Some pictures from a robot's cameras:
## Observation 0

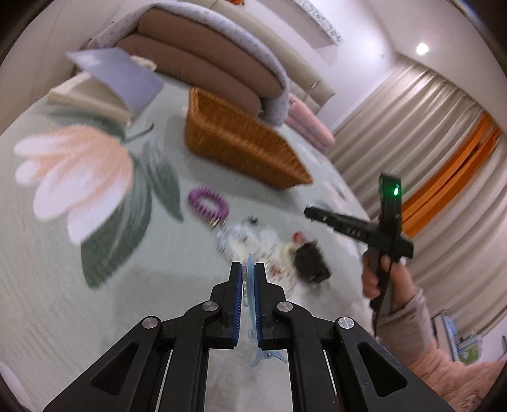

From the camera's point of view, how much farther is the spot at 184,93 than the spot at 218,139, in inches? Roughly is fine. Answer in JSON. {"estimate_in": 8}
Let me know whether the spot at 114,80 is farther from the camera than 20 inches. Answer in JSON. {"estimate": false}
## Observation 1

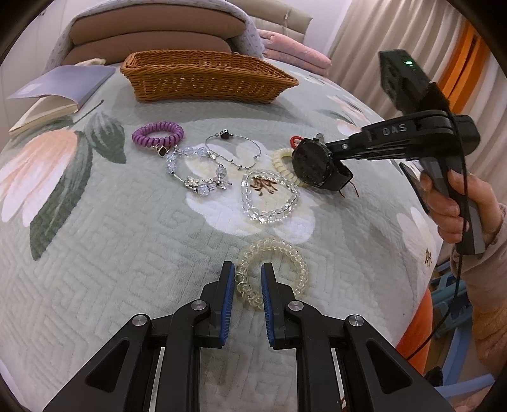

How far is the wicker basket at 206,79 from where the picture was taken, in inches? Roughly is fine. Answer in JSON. {"estimate_in": 9}
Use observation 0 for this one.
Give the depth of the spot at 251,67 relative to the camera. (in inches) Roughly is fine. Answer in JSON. {"estimate_in": 23}
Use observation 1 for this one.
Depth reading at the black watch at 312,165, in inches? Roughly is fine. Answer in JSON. {"estimate_in": 7}
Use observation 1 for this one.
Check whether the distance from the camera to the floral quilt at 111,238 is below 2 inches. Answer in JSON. {"estimate": false}
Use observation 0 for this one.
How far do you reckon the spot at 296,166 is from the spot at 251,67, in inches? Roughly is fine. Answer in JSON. {"estimate_in": 18}
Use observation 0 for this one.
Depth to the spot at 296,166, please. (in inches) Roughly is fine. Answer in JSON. {"estimate_in": 18}
